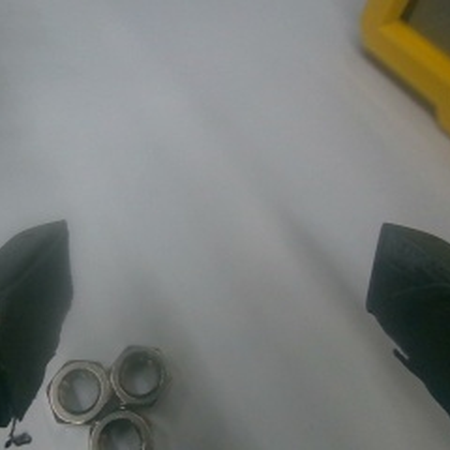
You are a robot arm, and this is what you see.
what sideways direction should the hex nut located at (122,415) move in to be centred in the image horizontally?
right
In the camera's frame, what displacement brings the smaller nut located at (139,362) to where the hex nut located at (122,415) is? Give left/right, up/down and forward/back. Answer in cm.
left by 0.4 centimeters, down by 1.3 centimeters, back by 1.5 centimeters
Is the smaller nut located at (139,362) too wide to fit between gripper fingers that open to 1 centimeter? Yes or no?
yes
